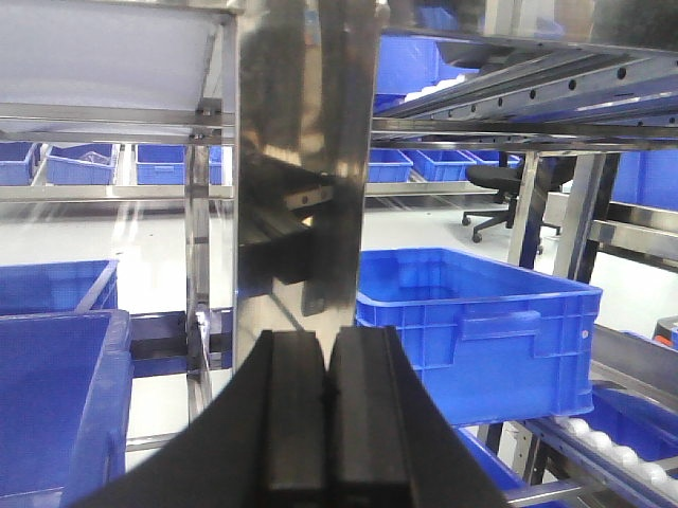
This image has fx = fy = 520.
Estimate the distance between the camera and the spot at (432, 273). Use mm. A rough figure will do.
=> 1055 millimetres
Say the depth of the steel post at (307, 159). Use mm. A rough figure will do.
=> 166 millimetres
Tell me how far into the scene the blue crate at (477, 328) sits, measured from the camera. Use mm. A rough figure will do.
=> 618 millimetres
depth from camera for the spot at (369, 31)
Use mm. A rough figure will do.
=> 193 millimetres
